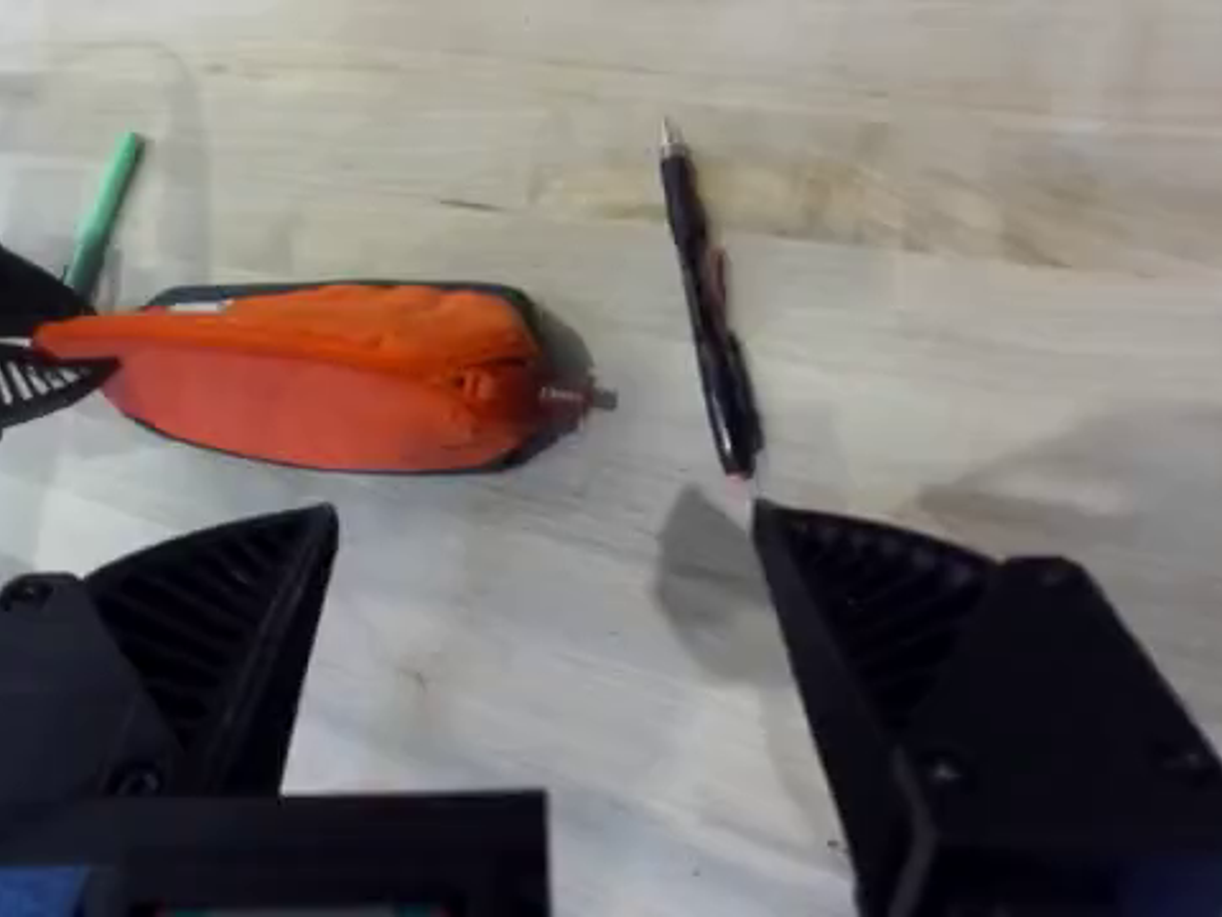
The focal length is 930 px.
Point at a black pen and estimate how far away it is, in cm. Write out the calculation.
Pixel: (729, 390)
Opposite edges: (668, 120), (746, 478)
Apparent size = √((746 - 668)² + (478 - 120)²) = 366 px
True size ≈ 14.8 cm
Distance from the camera = focal length · true size / apparent size = 930 · 14.8 / 366 = 37.6 cm
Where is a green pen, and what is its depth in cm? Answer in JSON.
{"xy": [95, 233], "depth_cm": 50.3}
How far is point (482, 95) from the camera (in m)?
0.414
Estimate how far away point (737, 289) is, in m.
0.361
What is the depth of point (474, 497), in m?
0.407
